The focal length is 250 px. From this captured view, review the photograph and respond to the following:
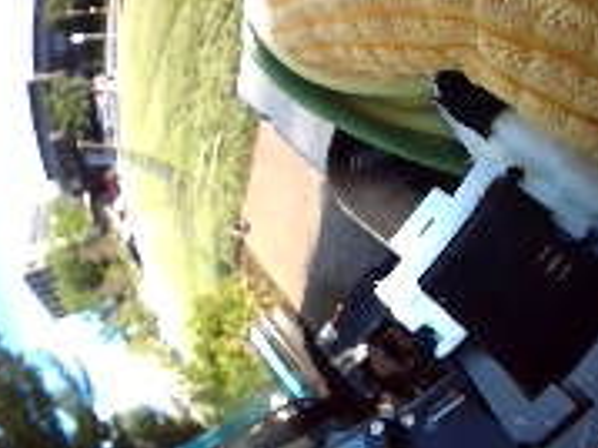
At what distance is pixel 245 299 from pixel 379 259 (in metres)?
1.430

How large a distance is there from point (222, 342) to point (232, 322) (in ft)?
0.607

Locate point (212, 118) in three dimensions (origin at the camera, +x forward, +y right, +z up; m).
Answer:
(1.968, -0.751, 0.856)

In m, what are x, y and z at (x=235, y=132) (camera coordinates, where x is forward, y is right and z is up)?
(1.729, -0.470, 0.646)

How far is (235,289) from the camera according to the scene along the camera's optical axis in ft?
7.420

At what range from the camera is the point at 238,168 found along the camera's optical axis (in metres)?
1.890

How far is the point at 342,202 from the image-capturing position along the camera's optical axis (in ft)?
0.758

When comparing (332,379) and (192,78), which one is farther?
(192,78)

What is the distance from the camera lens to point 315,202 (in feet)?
4.444

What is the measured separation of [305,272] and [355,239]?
589mm

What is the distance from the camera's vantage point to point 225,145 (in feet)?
6.298

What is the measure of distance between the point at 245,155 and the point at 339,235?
0.926 meters

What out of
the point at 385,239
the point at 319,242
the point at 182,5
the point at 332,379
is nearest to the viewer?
the point at 385,239

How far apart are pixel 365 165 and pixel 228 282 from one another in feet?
7.322

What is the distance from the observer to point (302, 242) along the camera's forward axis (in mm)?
1600

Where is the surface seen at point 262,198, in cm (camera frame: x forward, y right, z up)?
(179.2, -26.2, 17.2)

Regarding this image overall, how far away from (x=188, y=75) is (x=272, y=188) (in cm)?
161.4

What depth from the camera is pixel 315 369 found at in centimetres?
37.6

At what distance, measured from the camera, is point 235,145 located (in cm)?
179.2

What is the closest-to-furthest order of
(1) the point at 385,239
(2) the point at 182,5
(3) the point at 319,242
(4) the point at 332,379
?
(1) the point at 385,239
(4) the point at 332,379
(3) the point at 319,242
(2) the point at 182,5

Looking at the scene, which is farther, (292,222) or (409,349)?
(292,222)

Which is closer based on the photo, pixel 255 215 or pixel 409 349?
pixel 409 349

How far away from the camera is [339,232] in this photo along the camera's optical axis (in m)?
1.305
